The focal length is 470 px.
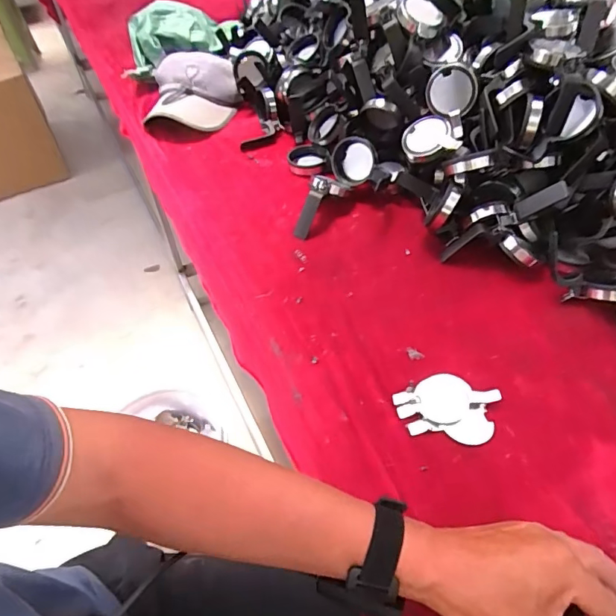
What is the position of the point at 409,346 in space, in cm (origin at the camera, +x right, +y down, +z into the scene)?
(12.2, 4.6, 56.5)

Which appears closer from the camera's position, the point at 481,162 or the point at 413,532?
the point at 413,532

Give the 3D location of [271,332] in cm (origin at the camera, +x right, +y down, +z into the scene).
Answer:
(-4.7, 3.2, 59.7)

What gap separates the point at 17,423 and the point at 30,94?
7.697 ft

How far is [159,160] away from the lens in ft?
3.02

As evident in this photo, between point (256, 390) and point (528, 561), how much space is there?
112.1cm

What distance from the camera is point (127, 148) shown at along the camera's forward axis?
6.921 feet

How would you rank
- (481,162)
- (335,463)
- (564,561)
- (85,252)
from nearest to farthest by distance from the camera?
(564,561) < (335,463) < (481,162) < (85,252)

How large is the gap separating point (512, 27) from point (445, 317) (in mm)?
406

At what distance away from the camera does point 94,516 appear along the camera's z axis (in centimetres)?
33.5

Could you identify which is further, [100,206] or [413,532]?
[100,206]

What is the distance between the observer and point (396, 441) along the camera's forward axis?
1.592ft

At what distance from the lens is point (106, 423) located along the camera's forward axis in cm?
35.5

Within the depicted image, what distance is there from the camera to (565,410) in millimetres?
505

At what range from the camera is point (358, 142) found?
0.73m

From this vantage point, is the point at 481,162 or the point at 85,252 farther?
the point at 85,252

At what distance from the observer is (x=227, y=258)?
704 millimetres

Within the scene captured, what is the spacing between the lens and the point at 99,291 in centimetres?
171.8

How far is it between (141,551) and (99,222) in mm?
1694

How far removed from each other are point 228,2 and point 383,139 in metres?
1.08

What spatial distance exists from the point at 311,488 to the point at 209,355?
3.914ft

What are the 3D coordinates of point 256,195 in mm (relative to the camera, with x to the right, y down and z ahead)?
(-88, -195, 810)

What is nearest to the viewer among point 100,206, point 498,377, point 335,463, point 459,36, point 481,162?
point 335,463
